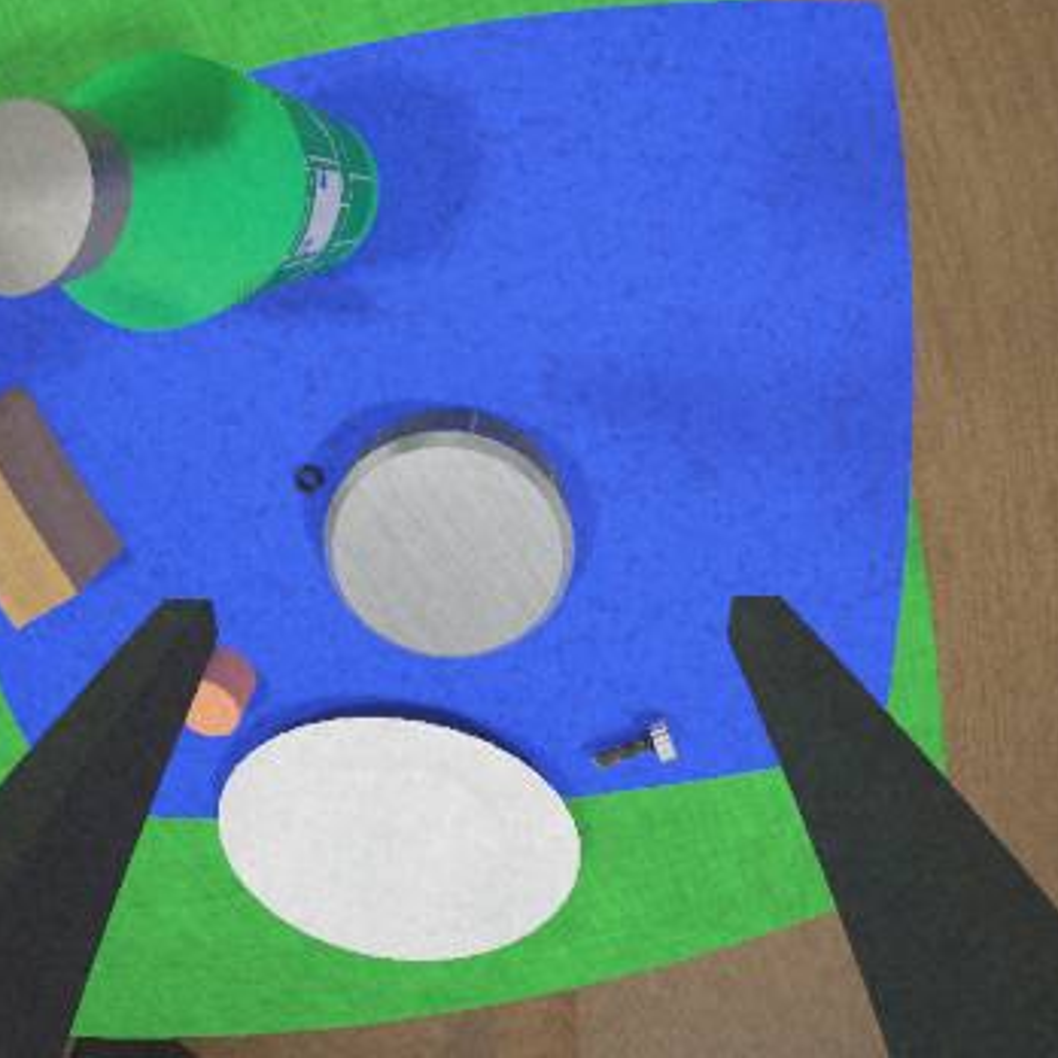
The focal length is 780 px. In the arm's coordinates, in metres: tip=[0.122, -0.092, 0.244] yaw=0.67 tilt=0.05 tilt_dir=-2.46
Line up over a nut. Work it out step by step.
Nut: pixel (302, 484)
Where the gripper would land: (494, 361)
Offset right in the image ≈ -0.071 m
Offset up in the image ≈ -0.046 m
Image right, in the arm's axes = (cos(yaw), sin(yaw)) = (cos(0.67), sin(0.67)) = (0.784, 0.621)
Image up, in the arm's axes = (-sin(yaw), cos(yaw)) = (-0.621, 0.784)
Move = offset right × image right + offset up × image up = -0.071 × (0.784, 0.621) + (-0.046) × (-0.621, 0.784) = (-0.027, -0.080) m
Target = tip + move = (0.122, -0.092) + (-0.027, -0.080) = (0.095, -0.172) m
Length of the move = √((-0.027)² + (-0.080)²) = 0.084 m
Lined up to begin with (within 0.02 m)? 0.084 ≥ 0.02, so no
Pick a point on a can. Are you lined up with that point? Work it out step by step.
Can: pixel (451, 536)
Where the gripper would land: (494, 361)
Offset right in the image ≈ -0.013 m
Offset up in the image ≈ -0.051 m
Image right, in the arm's axes = (cos(yaw), sin(yaw)) = (cos(0.67), sin(0.67)) = (0.784, 0.621)
Image up, in the arm's axes = (-sin(yaw), cos(yaw)) = (-0.621, 0.784)
Move = offset right × image right + offset up × image up = -0.013 × (0.784, 0.621) + (-0.051) × (-0.621, 0.784) = (0.021, -0.048) m
Target = tip + move = (0.122, -0.092) + (0.021, -0.048) = (0.143, -0.140) m
Length of the move = √(0.021² + (-0.048)²) = 0.052 m
Lined up (within 0.02 m)? 0.052 ≥ 0.02, so no
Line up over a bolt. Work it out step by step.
Bolt: pixel (639, 746)
Where the gripper would land: (494, 361)
Offset right in the image ≈ 0.064 m
Offset up in the image ≈ -0.158 m
Image right, in the arm's axes = (cos(yaw), sin(yaw)) = (cos(0.67), sin(0.67)) = (0.784, 0.621)
Image up, in the arm's axes = (-sin(yaw), cos(yaw)) = (-0.621, 0.784)
Move = offset right × image right + offset up × image up = 0.064 × (0.784, 0.621) + (-0.158) × (-0.621, 0.784) = (0.148, -0.084) m
Target = tip + move = (0.122, -0.092) + (0.148, -0.084) = (0.270, -0.176) m
Length of the move = √(0.148² + (-0.084)²) = 0.170 m
Lined up to begin with (within 0.02 m)? 0.170 ≥ 0.02, so no
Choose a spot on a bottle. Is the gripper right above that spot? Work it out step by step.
Bottle: pixel (183, 193)
Where the gripper would land: (494, 361)
Offset right in the image ≈ -0.051 m
Offset up in the image ≈ 0.058 m
Image right, in the arm's axes = (cos(yaw), sin(yaw)) = (cos(0.67), sin(0.67)) = (0.784, 0.621)
Image up, in the arm's axes = (-sin(yaw), cos(yaw)) = (-0.621, 0.784)
Move = offset right × image right + offset up × image up = -0.051 × (0.784, 0.621) + 0.058 × (-0.621, 0.784) = (-0.076, 0.014) m
Target = tip + move = (0.122, -0.092) + (-0.076, 0.014) = (0.046, -0.078) m
Length of the move = √((-0.076)² + 0.014²) = 0.077 m
Lined up (within 0.02 m)? 0.077 ≥ 0.02, so no
